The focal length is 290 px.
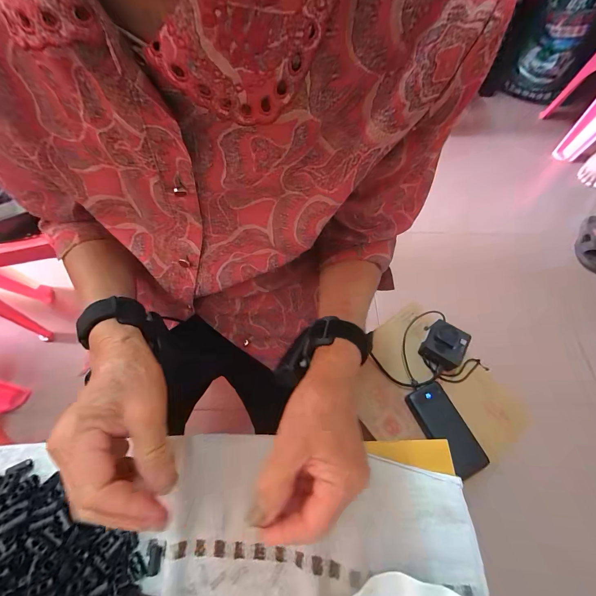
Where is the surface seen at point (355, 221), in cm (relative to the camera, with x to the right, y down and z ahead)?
(6.1, -8.2, 31.2)

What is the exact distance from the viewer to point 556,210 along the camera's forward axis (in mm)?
1331

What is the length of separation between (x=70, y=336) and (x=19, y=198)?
76.7 centimetres

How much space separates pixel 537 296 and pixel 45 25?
5.758 feet

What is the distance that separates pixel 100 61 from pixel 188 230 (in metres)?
0.144

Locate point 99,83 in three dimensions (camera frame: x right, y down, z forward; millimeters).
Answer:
(-115, -125, 169)

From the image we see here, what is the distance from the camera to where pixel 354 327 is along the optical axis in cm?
27.4

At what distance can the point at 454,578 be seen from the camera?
242mm

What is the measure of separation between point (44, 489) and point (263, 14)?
14.99 inches

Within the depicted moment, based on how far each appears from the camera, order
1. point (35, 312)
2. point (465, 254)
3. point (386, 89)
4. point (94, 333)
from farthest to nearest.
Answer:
point (465, 254), point (35, 312), point (94, 333), point (386, 89)

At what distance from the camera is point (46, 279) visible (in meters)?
0.897

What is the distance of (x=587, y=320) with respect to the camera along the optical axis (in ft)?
3.921

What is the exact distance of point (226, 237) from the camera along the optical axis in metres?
0.303

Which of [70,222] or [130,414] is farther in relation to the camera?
[70,222]

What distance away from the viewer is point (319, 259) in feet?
1.330

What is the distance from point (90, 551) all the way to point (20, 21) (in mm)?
350

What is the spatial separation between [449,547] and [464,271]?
175.6 centimetres

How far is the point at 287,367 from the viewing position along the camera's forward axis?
0.290 metres

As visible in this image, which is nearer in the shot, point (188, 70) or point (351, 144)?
point (188, 70)

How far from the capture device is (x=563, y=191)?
1.320 meters

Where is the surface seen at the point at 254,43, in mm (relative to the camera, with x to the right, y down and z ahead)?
(-21, -124, 141)

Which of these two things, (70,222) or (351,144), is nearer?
(351,144)

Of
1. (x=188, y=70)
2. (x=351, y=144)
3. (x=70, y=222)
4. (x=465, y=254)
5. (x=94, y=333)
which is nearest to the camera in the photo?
(x=188, y=70)
